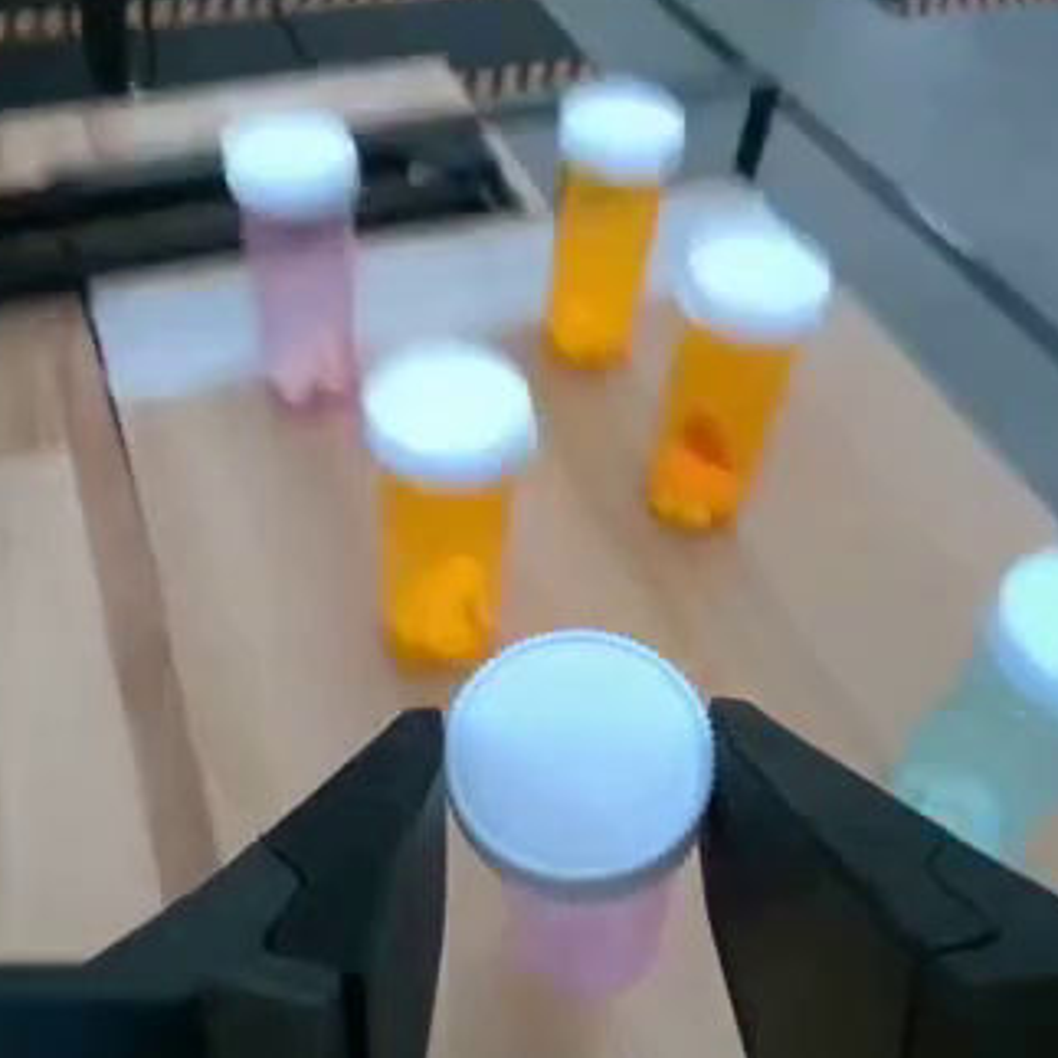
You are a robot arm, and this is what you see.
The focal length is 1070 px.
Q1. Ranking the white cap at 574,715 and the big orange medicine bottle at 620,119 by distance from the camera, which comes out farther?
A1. The big orange medicine bottle.

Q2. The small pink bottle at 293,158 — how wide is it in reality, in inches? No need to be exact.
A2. Something like 1 inch.

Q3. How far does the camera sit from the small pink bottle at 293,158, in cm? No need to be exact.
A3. I'd say 21 centimetres.

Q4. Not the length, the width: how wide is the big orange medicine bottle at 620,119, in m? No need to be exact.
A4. Around 0.02 metres across.

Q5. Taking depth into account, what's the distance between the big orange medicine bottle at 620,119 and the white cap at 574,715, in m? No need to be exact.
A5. The distance is about 0.17 metres.

